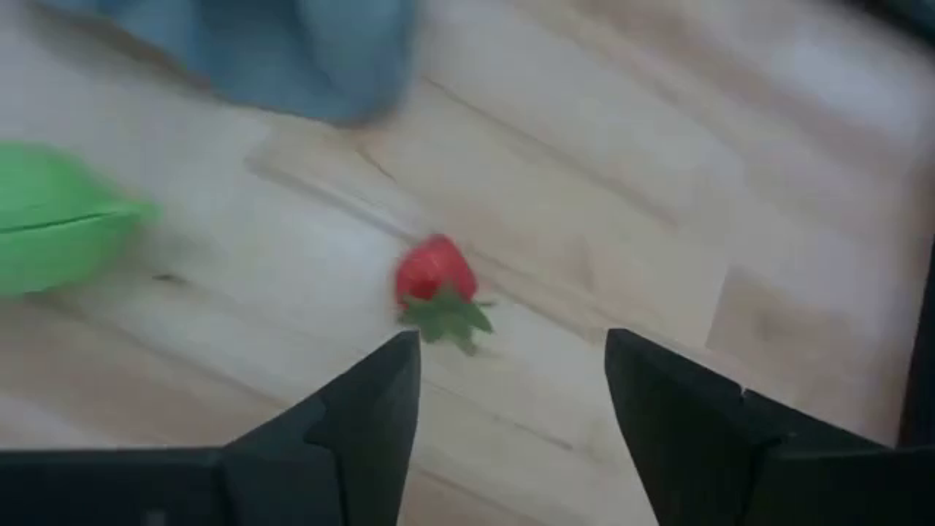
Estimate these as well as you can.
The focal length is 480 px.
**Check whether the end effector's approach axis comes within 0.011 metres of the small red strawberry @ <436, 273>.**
no

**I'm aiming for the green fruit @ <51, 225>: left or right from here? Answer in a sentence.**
Relative to my fingers, the green fruit @ <51, 225> is on my left.

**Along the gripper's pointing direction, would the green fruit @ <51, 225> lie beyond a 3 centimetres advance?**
yes

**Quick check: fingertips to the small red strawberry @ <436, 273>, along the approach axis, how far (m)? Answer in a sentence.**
Ignoring sideways offset, the small red strawberry @ <436, 273> is ahead of the fingertips along the tool axis by 0.076 metres.

